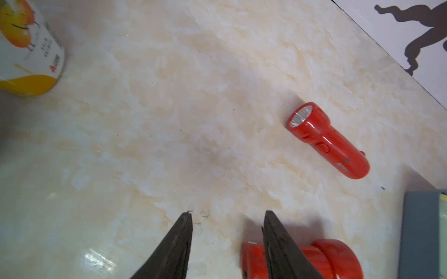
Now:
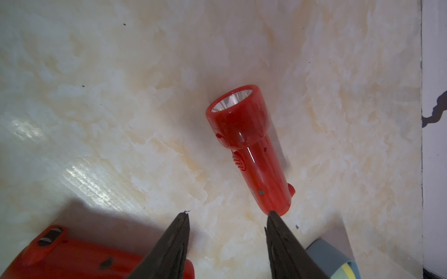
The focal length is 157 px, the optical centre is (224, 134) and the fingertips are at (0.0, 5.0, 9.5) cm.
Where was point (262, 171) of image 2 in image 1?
[338, 147]
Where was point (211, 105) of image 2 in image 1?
[287, 126]
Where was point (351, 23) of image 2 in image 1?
[325, 49]
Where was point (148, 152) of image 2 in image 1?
[269, 171]
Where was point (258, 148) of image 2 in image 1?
[329, 134]
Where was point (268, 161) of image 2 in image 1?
[338, 139]
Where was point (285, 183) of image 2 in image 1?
[356, 150]
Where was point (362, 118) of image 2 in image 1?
[368, 91]
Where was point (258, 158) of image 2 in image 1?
[332, 139]
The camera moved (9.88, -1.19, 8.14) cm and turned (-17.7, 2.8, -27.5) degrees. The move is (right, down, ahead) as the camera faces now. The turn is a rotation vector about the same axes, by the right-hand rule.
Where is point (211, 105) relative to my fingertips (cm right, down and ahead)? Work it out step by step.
Same point in image 1: (287, 126)
Lens distortion: small
Corrected for the turn = (287, 126) rotated by (17.7, -2.8, 27.5) degrees = (289, 107)
Shift in x = 289 - 211 = 78 px
Pixels from centre = 289 - 224 = 65 px
Depth = (focal length × move right - pixels from centre × move ahead) / shift = (157 × 9.88 - 65 × 8.14) / 78 = (1551.16 - 529.1) / 78 = 1022.06 / 78 = 13.1 cm
Right of the camera = (x - centre x) × depth / focal length = (211 - 224) × 13.1 / 157 = -1.1 cm
Down from the camera = (y - centre y) × depth / focal length = (105 - 134) × 13.1 / 157 = -2.4 cm
Offset = (right, down, depth) - fingertips = (-1.1, -2.4, 13.1) - (0.0, 5.0, 9.5) = (-1.1, -7.4, 3.6) cm
Would the fingertips close on that exact spot? no
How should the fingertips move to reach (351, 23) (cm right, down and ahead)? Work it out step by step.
Same point in image 1: (325, 49)
Lens distortion: small, but non-square pixels can throw off triangulation
Depth ≈ 17.6 cm
Right of the camera ≈ 14.3 cm
Down from the camera ≈ -11.7 cm
Offset = (right, down, depth) - fingertips = (14.3, -11.7, 17.6) - (0.0, 5.0, 9.5) = (14.3, -16.7, 8.1) cm
Would the fingertips close on that exact spot? no
